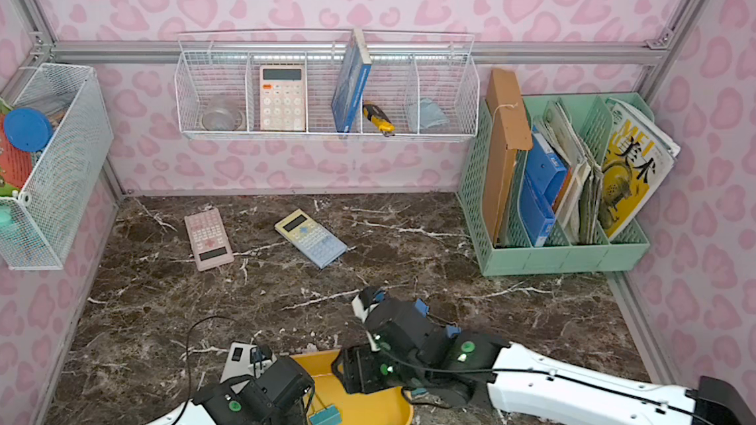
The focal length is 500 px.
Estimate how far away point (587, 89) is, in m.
1.063
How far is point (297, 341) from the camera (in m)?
0.973
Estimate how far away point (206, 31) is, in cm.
95.7
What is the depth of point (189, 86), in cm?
100.5
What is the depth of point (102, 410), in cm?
89.2
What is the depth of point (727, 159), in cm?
86.4
